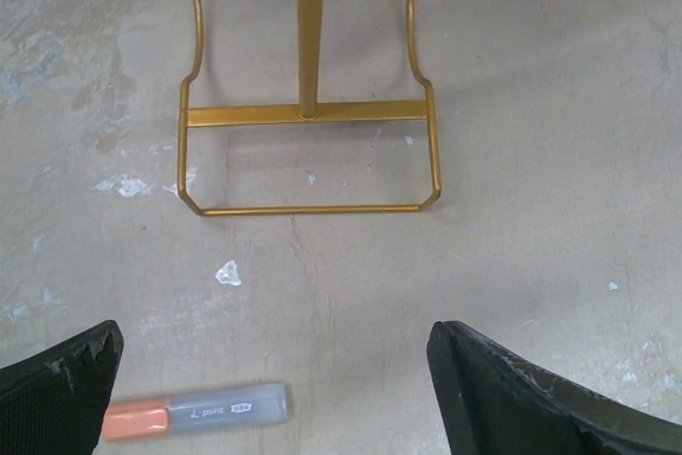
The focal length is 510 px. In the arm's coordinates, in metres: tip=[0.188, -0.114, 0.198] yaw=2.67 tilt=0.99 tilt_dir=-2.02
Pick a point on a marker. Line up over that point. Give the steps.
Marker: pixel (236, 407)
Where the gripper would land: (309, 330)
Error right in the picture ≈ -0.046 m
Error up in the picture ≈ -0.047 m
Picture right, in the arm's axes = (cos(yaw), sin(yaw)) = (cos(2.67), sin(2.67)) = (-0.891, 0.454)
Picture up, in the arm's axes = (-sin(yaw), cos(yaw)) = (-0.454, -0.891)
Move = error right × picture right + error up × picture up = -0.046 × (-0.891, 0.454) + (-0.047) × (-0.454, -0.891) = (0.062, 0.021) m
Goal = tip + move = (0.188, -0.114) + (0.062, 0.021) = (0.250, -0.093) m
Distance to move = √(0.062² + 0.021²) = 0.065 m
Lined up before moving (within 0.02 m)? 0.065 ≥ 0.02, so no
